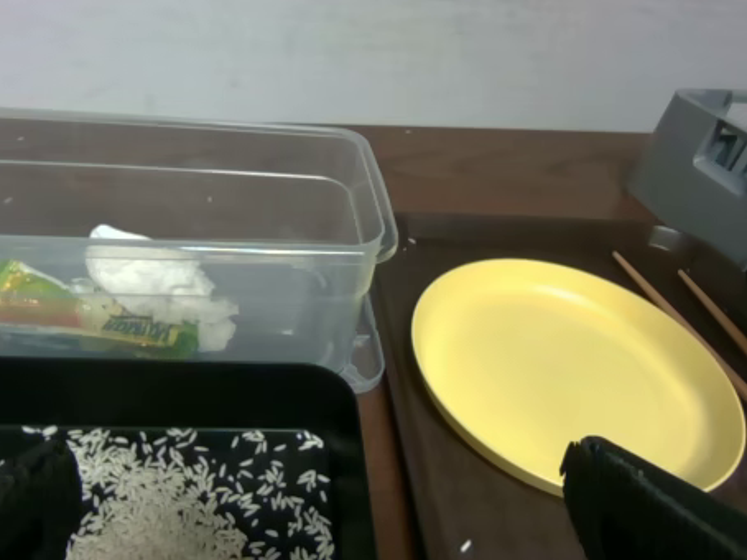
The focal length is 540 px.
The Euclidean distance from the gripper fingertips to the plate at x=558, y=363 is 10.9 in.
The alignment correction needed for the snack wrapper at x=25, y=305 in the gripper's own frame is 5.4 in to the left and 1.9 in down.
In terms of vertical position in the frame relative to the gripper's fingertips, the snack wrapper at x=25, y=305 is further up.
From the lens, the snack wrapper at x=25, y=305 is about 9.7 in away.
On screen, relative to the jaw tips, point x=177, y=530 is lower.
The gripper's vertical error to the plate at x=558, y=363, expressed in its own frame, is 4.7 in down.
